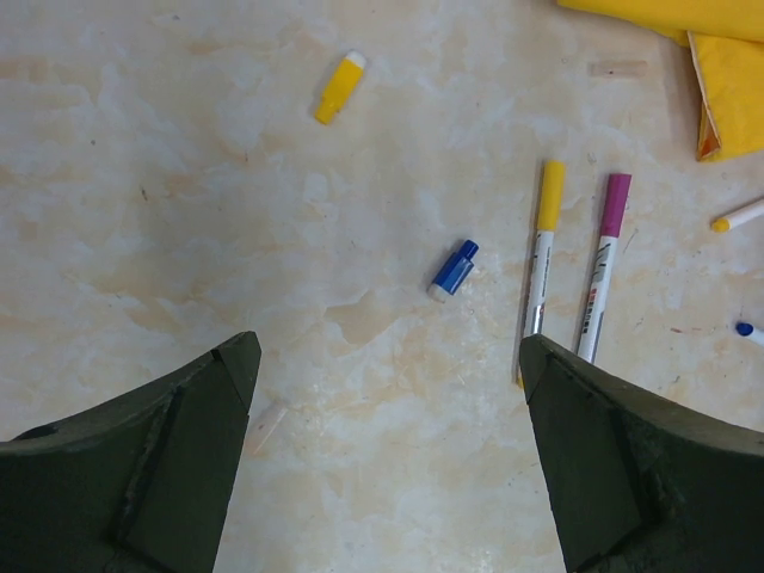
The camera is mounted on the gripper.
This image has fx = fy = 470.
Question: Measure the sideways offset of the yellow-capped pen at (553,184) from the jaws.
[1] right by 3.8 inches [2] left by 3.8 inches
Answer: [1] right by 3.8 inches

Question: Can you tell how far the yellow-capped pen at (553,184) is from the camera?
[1] 43.5 inches [2] 11.0 inches [3] 21.9 inches [4] 86.4 inches
Answer: [2] 11.0 inches

Question: Along the approach direction, how far is the blue cap at (457,267) past the fingertips?
[1] 7.4 inches [2] 13.7 inches [3] 2.2 inches [4] 4.0 inches
Answer: [4] 4.0 inches

Question: Operator question: is the blue cap at (457,267) on the right of the gripper?
[1] Yes [2] No
Answer: [1] Yes

